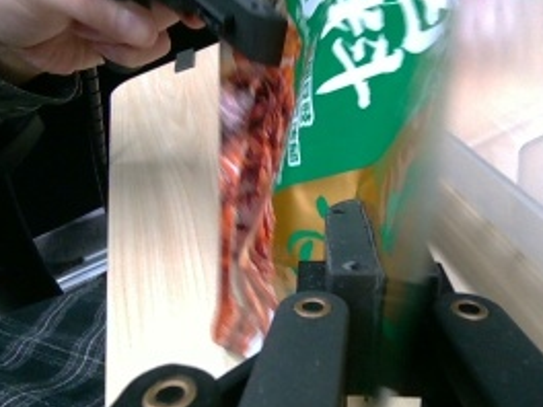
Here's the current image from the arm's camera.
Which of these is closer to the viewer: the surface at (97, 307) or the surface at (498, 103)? The surface at (498, 103)
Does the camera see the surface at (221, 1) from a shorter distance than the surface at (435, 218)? Yes
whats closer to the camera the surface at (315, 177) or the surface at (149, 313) The surface at (315, 177)
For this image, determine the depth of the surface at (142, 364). 23.4 cm
